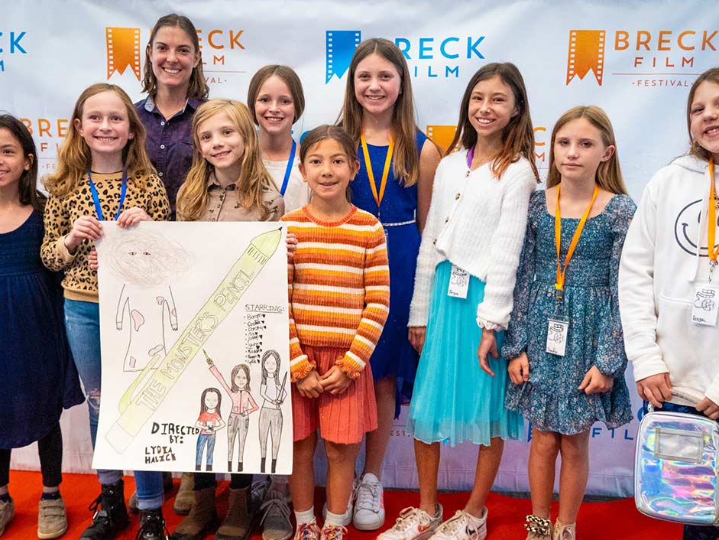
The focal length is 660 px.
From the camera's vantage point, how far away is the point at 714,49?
274cm

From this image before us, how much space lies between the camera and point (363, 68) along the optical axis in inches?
93.2

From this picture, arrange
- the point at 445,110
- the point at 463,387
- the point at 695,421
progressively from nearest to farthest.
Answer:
the point at 695,421
the point at 463,387
the point at 445,110

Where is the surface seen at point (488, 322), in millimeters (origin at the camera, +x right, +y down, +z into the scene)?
(430, 175, 2198)

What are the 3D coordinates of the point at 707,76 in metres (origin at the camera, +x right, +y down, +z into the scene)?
(1.01, -0.56, 1.95)

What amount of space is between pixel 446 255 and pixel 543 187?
1.91ft

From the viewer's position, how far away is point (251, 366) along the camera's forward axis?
2.16 metres

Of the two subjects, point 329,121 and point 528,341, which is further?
point 329,121

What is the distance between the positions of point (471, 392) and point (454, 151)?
871 millimetres

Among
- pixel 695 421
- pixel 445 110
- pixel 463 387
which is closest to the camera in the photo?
pixel 695 421

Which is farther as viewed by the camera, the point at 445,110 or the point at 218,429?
the point at 445,110

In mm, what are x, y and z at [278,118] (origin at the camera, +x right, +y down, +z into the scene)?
(-300, -560, 2424)

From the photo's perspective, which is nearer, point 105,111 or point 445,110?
point 105,111

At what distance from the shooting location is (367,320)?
84.6 inches

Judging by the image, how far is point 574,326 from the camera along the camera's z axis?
215cm

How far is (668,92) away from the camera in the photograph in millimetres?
2765

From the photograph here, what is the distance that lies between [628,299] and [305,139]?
1.14m

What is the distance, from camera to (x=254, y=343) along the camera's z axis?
2.16m

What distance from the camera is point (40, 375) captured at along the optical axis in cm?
235

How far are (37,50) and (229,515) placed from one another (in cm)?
215

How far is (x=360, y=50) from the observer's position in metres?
2.41

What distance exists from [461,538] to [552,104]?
5.89ft

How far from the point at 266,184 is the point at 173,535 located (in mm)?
1342
